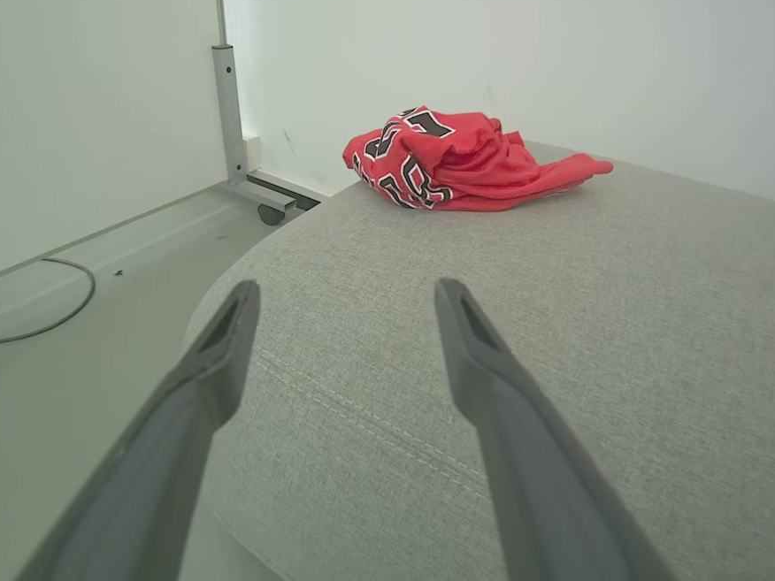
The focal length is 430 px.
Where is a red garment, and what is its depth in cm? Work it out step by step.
Pixel: (441, 162)
Edge pixels: (474, 209), (481, 113)
Span in pixels = sqrt((481 - 474)**2 + (209 - 113)**2) = 96 px
Real span ~ 8.4 cm
Depth = focal length * real span / span in pixels = 430 * 8.4 / 96 = 37.6 cm
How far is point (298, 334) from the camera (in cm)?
28.7
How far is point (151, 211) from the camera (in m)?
0.915
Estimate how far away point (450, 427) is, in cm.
23.4
